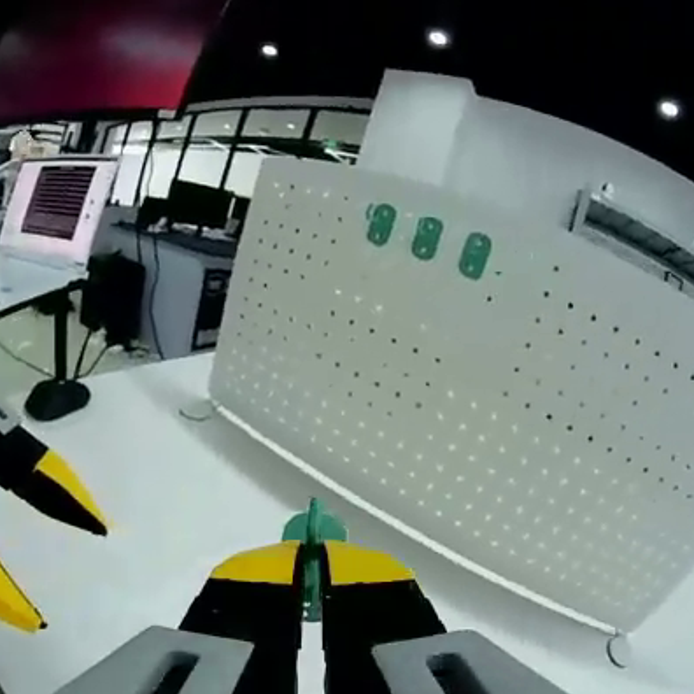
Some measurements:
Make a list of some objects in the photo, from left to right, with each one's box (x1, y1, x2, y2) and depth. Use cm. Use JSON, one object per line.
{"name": "black plastic object", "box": [81, 252, 145, 351], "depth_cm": 224.8}
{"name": "grey desk", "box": [100, 224, 237, 359], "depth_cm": 214.1}
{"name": "black computer monitor", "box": [135, 196, 170, 230], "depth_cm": 245.4}
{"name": "black computer monitor", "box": [168, 179, 233, 228], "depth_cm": 253.1}

